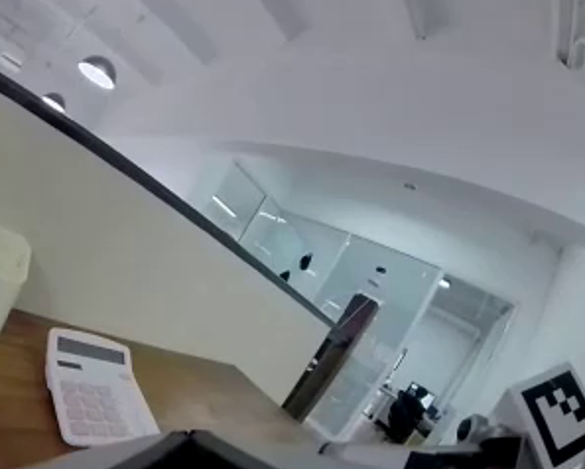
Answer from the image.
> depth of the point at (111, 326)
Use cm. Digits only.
41.5
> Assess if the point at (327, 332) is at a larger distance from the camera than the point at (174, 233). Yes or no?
yes
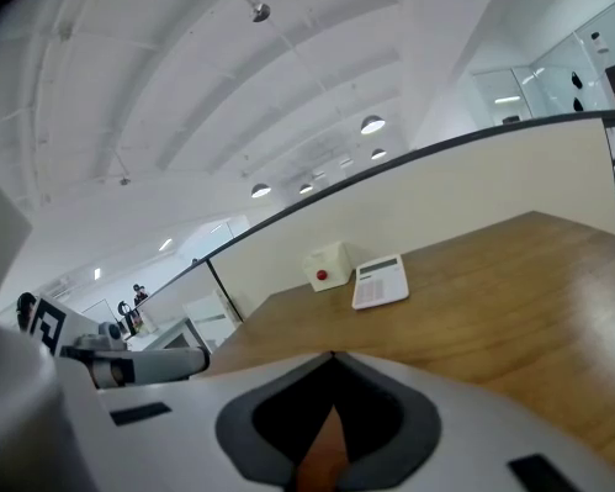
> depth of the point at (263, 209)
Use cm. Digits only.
560.4
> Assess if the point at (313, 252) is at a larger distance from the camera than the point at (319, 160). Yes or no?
no
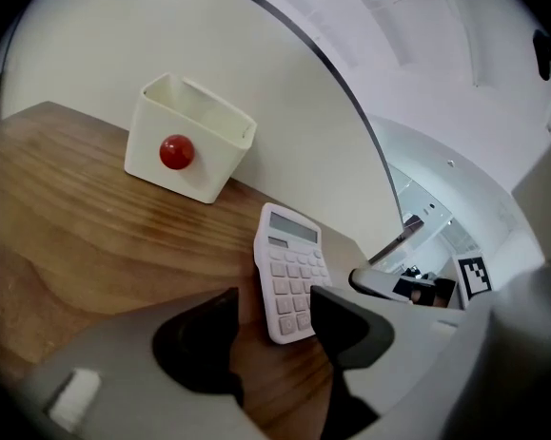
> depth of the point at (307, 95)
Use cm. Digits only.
18.0
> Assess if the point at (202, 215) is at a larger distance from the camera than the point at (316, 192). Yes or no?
no
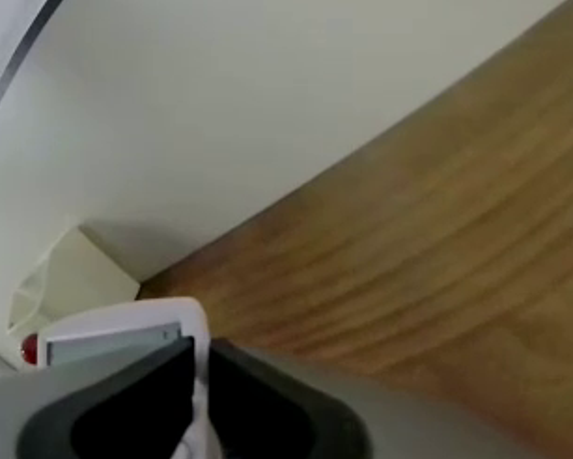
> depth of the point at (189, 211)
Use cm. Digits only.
24.7
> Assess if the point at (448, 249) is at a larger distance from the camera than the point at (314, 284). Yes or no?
no
